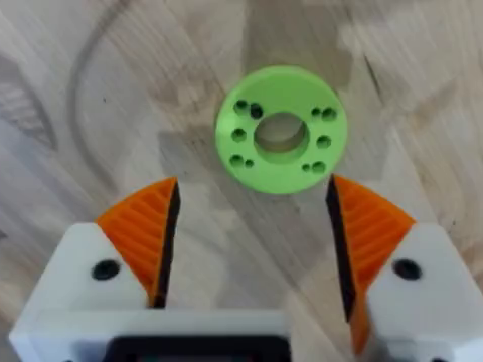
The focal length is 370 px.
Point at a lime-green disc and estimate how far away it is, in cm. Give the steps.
Pixel: (281, 89)
Endpoints: (234, 177), (326, 85)
Span in pixels = sqrt((326 - 234)**2 + (177 - 85)**2) = 130 px
True span ~ 8.7 cm
Distance from the camera = focal length * true span / span in pixels = 370 * 8.7 / 130 = 24.8 cm
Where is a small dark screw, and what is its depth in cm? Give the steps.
Pixel: (407, 267)
Endpoints: (393, 269), (421, 269)
Span in pixels = 421 - 393 = 28 px
True span ~ 1.0 cm
Distance from the camera = focal length * true span / span in pixels = 370 * 1.0 / 28 = 13.2 cm
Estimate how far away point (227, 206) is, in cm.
29.5
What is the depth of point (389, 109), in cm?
26.0
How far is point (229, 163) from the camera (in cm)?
25.5
